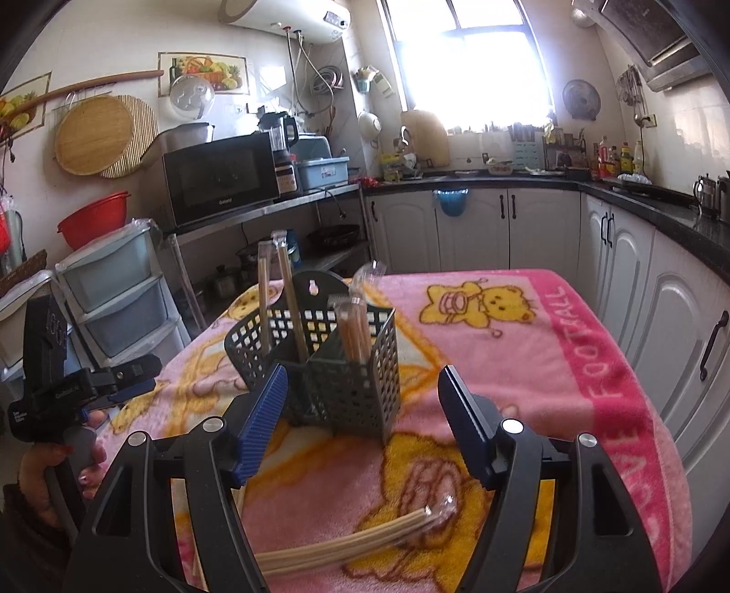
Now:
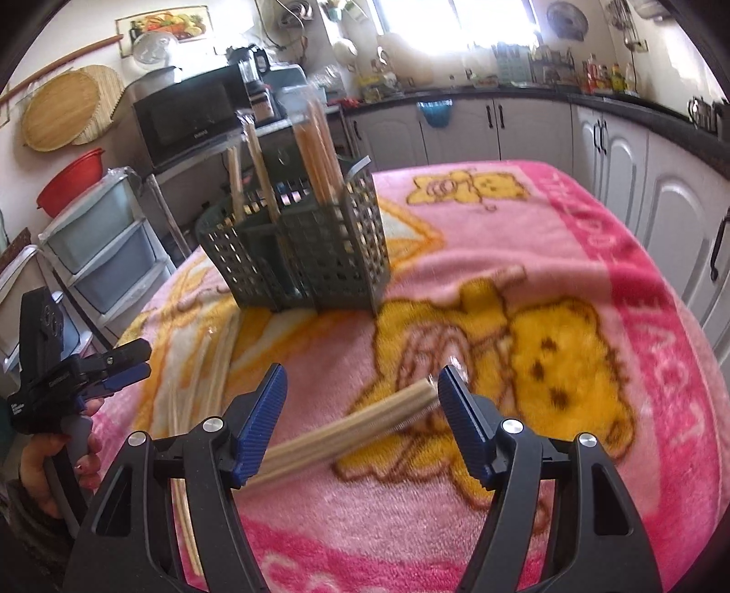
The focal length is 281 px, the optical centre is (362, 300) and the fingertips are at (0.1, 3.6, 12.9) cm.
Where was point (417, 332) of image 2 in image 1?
[419, 465]
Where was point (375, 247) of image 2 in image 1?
[390, 382]
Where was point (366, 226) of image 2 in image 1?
[384, 364]
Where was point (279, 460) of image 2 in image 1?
[298, 558]
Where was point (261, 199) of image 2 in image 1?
[288, 319]
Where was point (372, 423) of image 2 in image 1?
[377, 538]
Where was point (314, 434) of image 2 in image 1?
[328, 542]
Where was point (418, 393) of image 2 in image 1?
[415, 519]
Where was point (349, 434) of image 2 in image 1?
[358, 545]
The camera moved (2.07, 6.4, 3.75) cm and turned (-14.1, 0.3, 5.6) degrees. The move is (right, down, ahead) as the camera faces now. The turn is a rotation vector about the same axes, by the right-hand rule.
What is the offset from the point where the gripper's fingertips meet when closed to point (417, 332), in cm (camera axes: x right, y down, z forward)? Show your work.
In image 1: (419, 465)
Lens distortion: too large to triangulate
Depth by eye ≈ 22.1 cm
Right of the camera = (x - centre x) * depth / focal length = (417 - 362) * 22.1 / 281 = 4.3 cm
Down from the camera = (y - centre y) * depth / focal length = (332 - 300) * 22.1 / 281 = 2.5 cm
Offset = (right, down, depth) - fingertips = (4.3, 2.5, 22.1) - (0.1, 3.6, 12.9) = (4.2, -1.1, 9.2) cm
Would the fingertips close on that exact spot? no
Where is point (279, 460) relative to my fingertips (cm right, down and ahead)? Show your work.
In image 1: (298, 558)
Lens distortion: significant, but it mostly cancels in the depth
With the camera's turn undone = (298, 558) rotated by (14.1, -0.3, -5.6) degrees = (325, 456)
Parallax in x = 325 - 279 = 46 px
Pixels from centre = 325 - 362 = -37 px
Depth = (focal length * move right - pixels from centre * move ahead) / parallax = (281 * 2.07 - (-37) * 3.75) / 46 = (581.67 - (-138.75)) / 46 = 720.42 / 46 = 15.7 cm
Right of the camera ≈ -5.5 cm
Down from the camera ≈ 10.5 cm
Offset = (right, down, depth) - fingertips = (-5.5, 10.5, 15.7) - (0.1, 3.6, 12.9) = (-5.6, 6.9, 2.8) cm
Would the fingertips close on that exact spot? no
